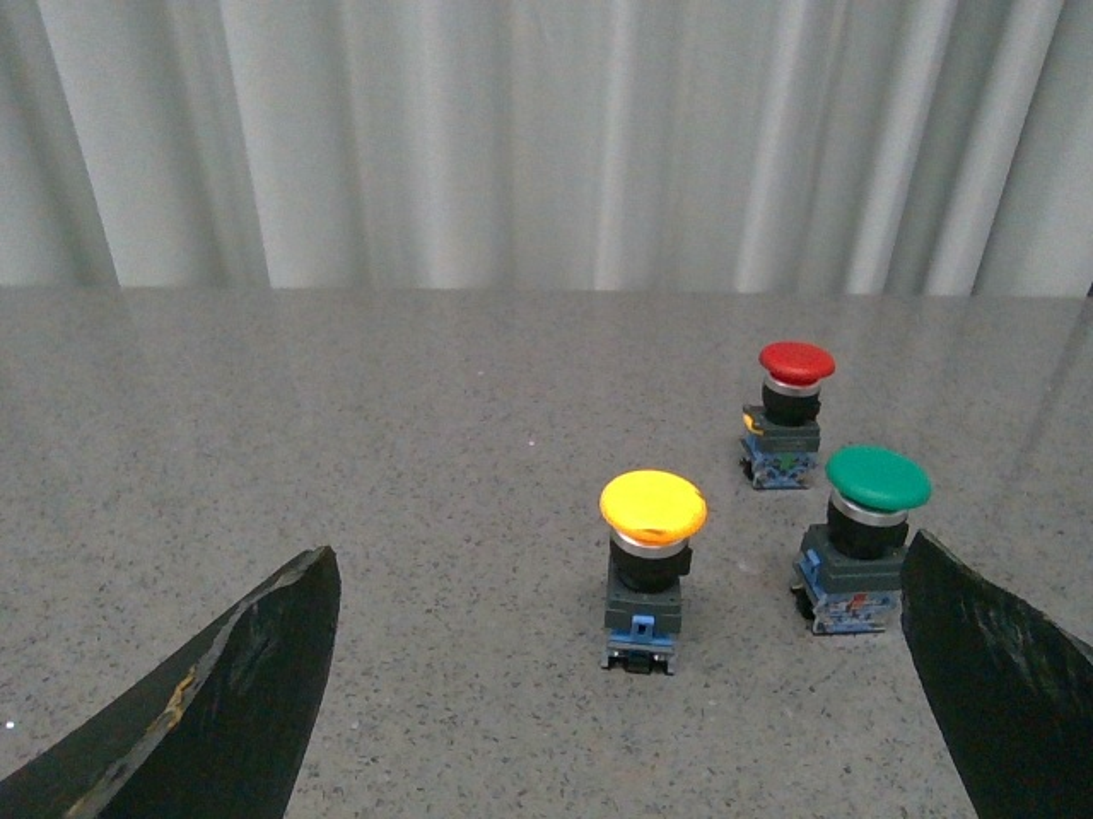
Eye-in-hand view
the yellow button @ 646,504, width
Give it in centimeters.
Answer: about 3.7 centimeters
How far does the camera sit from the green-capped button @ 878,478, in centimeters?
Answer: about 26.0 centimeters
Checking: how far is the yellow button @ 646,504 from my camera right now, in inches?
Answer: about 9.8 inches
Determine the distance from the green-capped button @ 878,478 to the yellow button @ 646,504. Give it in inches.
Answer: about 3.6 inches
